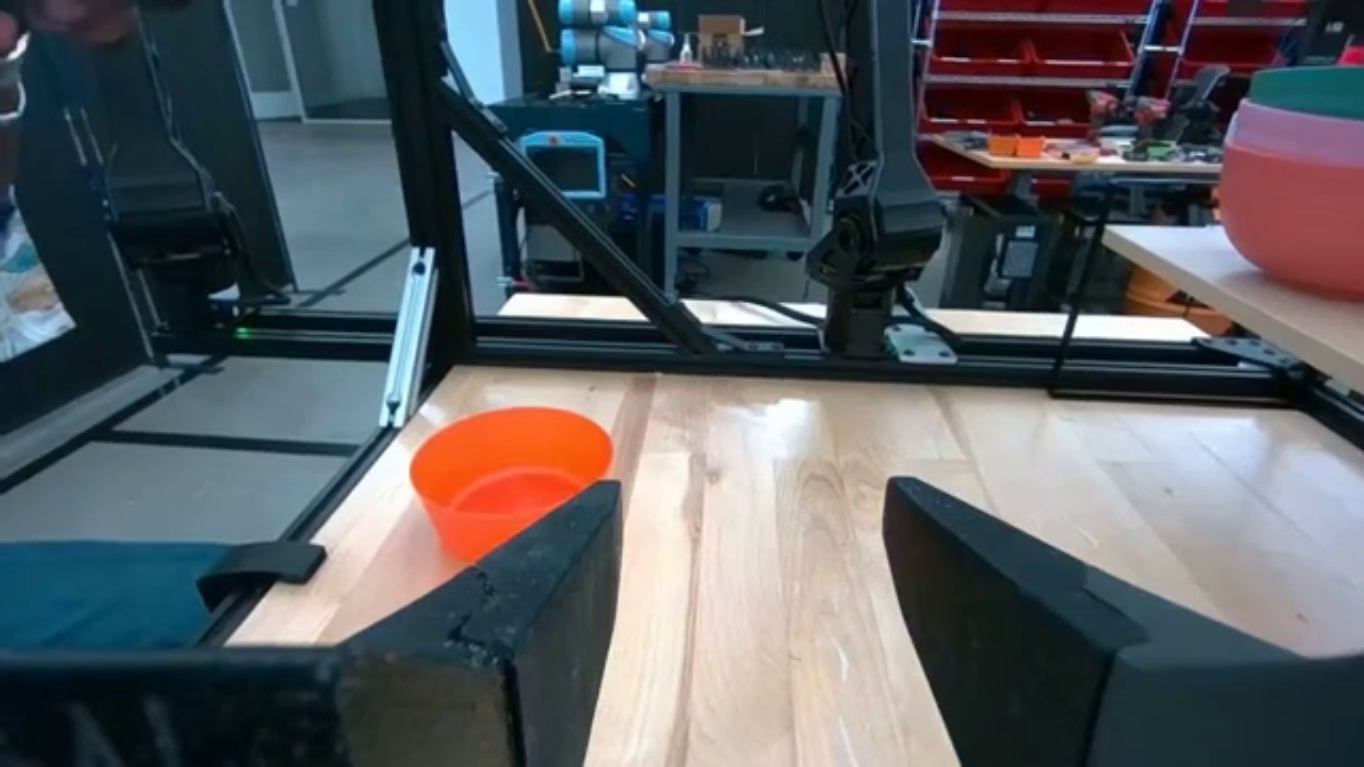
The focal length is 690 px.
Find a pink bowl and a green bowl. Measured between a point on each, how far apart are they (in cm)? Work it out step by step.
Pink bowl: pixel (1290, 199), depth ≈ 35.7 cm
Green bowl: pixel (1318, 92), depth ≈ 34.0 cm
Offset in the image plane ≈ 4.8 cm
Depth offset = 35.7 - 34.0 = 1.7 cm
Straight-line distance = √(offset in the image plane² + depth offset²) = √(4.8² + 1.7²) = 5.1 cm
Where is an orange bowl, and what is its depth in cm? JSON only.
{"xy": [514, 459], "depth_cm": 44.9}
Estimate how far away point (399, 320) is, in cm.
54.0
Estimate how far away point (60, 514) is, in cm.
169.7
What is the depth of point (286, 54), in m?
4.08
